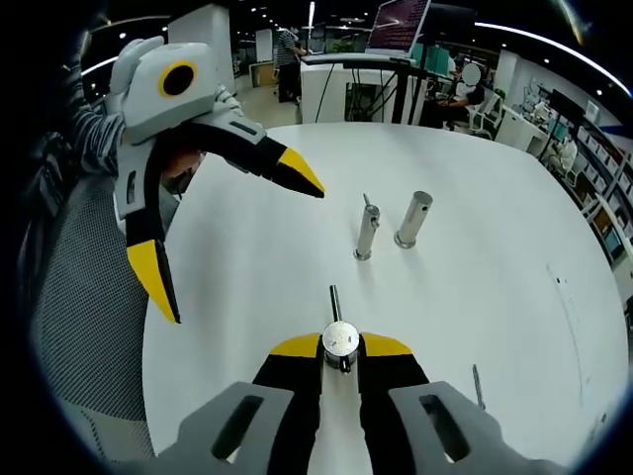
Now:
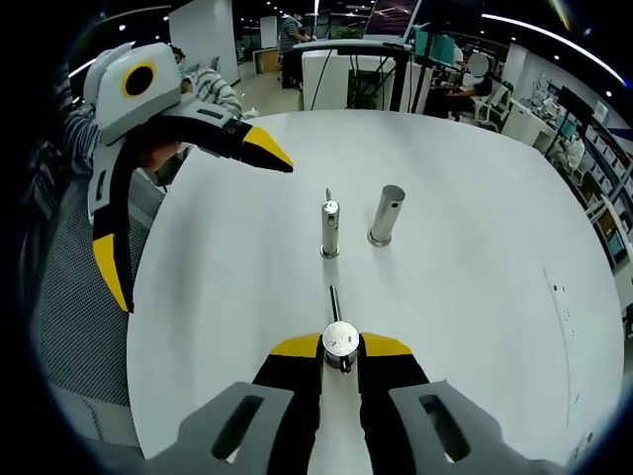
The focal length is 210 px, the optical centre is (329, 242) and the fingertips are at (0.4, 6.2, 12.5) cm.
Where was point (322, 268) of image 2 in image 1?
[357, 269]
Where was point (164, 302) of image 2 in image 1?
[188, 310]
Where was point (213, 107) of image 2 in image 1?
[245, 121]
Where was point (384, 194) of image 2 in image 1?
[415, 198]
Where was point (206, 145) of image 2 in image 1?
[236, 160]
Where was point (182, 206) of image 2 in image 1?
[199, 215]
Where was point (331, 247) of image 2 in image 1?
[365, 249]
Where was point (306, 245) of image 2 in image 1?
[330, 248]
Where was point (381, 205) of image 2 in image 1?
[411, 209]
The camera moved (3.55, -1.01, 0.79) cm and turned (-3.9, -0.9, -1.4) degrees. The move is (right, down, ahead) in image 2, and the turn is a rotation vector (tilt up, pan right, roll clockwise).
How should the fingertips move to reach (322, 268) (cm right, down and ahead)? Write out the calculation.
Same point in image 1: (357, 269)
Lens distortion: small
With the camera's turn undone = (357, 269) rotated by (3.9, 0.9, 1.4) degrees = (360, 255)
Shift in x = 360 - 322 = 38 px
Pixels from centre = 360 - 329 = 31 px
Depth = (focal length * move right - pixels from centre * move ahead) / shift = (210 * 3.55 - 31 * 0.79) / 38 = (745.5 - 24.49) / 38 = 721.01 / 38 = 19.0 cm
Right of the camera = (x - centre x) * depth / focal length = (322 - 329) * 19.0 / 210 = -0.6 cm
Down from the camera = (y - centre y) * depth / focal length = (268 - 242) * 19.0 / 210 = 2.4 cm
Offset = (right, down, depth) - fingertips = (-0.6, 2.4, 19.0) - (0.4, 6.2, 12.5) = (-1.0, -3.8, 6.5) cm
If I closed now, would that point be between the fingertips? no
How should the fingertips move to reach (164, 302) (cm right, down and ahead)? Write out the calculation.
Same point in image 1: (188, 310)
Lens distortion: too large to triangulate
Depth by eye: about 16.6 cm
Right of the camera: about -17.6 cm
Down from the camera: about 6.4 cm
Offset = (right, down, depth) - fingertips = (-17.6, 6.4, 16.6) - (0.4, 6.2, 12.5) = (-18.0, 0.2, 4.1) cm
If I closed now, would that point be between the fingertips? no
